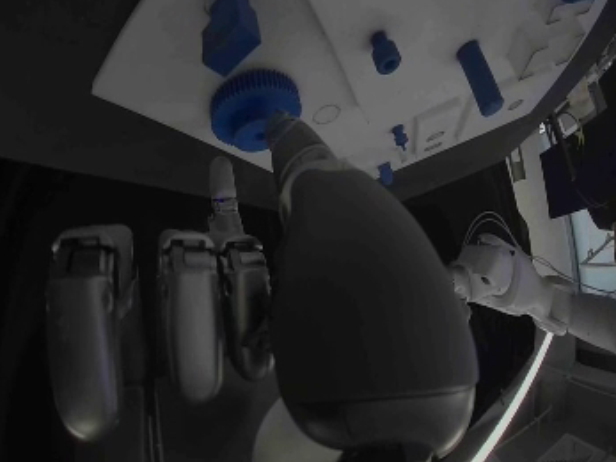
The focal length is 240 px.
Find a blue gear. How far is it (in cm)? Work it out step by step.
Pixel: (242, 107)
Endpoints: (220, 140), (284, 76)
Size in the image = sqrt((284 - 220)^2 + (140 - 76)^2) = 91 px
Real size ≈ 5.4 cm
Depth = focal length * real size / size in the image = 240 * 5.4 / 91 = 14.2 cm
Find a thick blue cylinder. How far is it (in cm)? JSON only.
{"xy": [469, 57], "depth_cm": 10.9}
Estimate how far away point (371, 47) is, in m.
0.111
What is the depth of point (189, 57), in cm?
11.0
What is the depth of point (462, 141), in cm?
31.1
